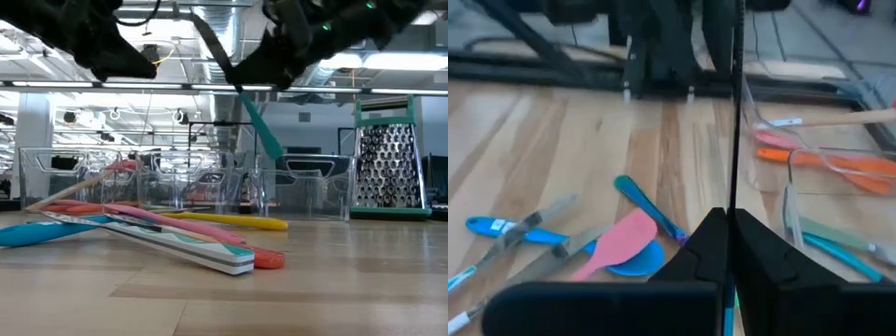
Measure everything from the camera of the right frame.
Could you estimate how far pixel (828, 13) is from the camera? I need it in meters.
Answer: Roughly 3.916 m.
Is it the blue spoon near (499, 227) or pixel (817, 25) that's closer to the camera?
Answer: The nearer one is the blue spoon near (499, 227).
Depth estimate for the pink spatula near (618, 243), please. I need it in meters.
Answer: I'd say 0.299 m.
Which of pixel (462, 258) and pixel (803, 48) is at the greater distance from the camera?
Answer: Pixel (803, 48) is more distant.
Camera-to-pixel (859, 132) range? I need it in meters.
Answer: The depth is 0.489 m.
Which of pixel (653, 220) or pixel (840, 118) is the shorter distance from the camera?
Answer: Looks like pixel (653, 220).
